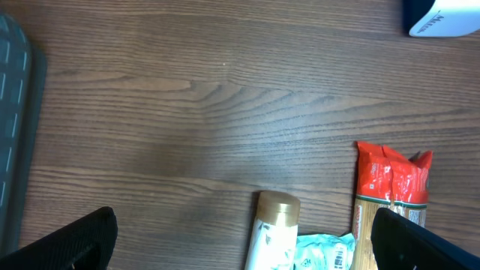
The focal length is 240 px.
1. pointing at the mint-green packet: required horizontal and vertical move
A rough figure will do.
Correction is 0.10 metres right and 0.17 metres down.
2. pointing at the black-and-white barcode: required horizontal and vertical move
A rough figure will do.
Correction is 0.12 metres right and 0.18 metres down.
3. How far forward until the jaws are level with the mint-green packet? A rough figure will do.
Something like 0.12 metres.
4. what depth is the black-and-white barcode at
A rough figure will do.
I'd say 0.28 metres.
